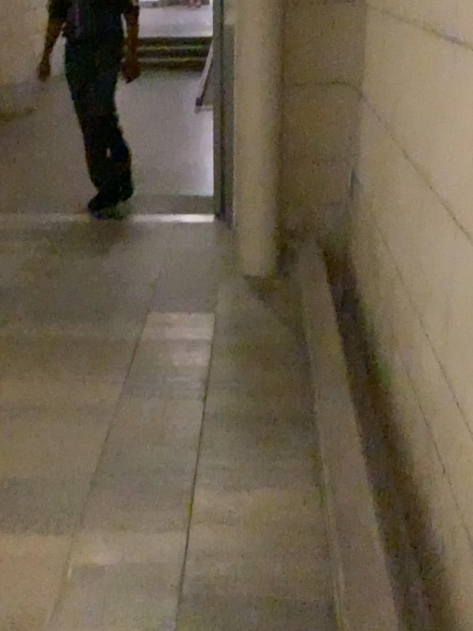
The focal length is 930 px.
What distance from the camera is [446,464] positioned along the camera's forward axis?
2.30 metres

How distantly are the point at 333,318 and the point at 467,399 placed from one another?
72.8 inches

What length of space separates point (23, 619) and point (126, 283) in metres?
2.38

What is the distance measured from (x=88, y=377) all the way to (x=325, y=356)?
2.89 ft

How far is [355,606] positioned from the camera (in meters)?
2.19

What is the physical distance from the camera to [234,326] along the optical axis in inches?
152

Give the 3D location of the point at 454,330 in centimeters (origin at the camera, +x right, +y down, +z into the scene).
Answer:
(51, 3, 220)

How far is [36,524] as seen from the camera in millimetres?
2514

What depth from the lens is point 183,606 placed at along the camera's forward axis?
2205 millimetres

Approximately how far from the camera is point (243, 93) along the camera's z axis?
416cm

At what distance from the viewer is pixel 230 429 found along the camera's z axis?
3040 millimetres

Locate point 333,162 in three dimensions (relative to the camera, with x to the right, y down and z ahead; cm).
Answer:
(49, -77, 469)

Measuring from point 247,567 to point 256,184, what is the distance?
231cm

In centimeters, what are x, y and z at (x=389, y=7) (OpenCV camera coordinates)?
(53, -106, 318)

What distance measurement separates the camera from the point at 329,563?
2.36 metres

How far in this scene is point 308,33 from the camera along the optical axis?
476 centimetres
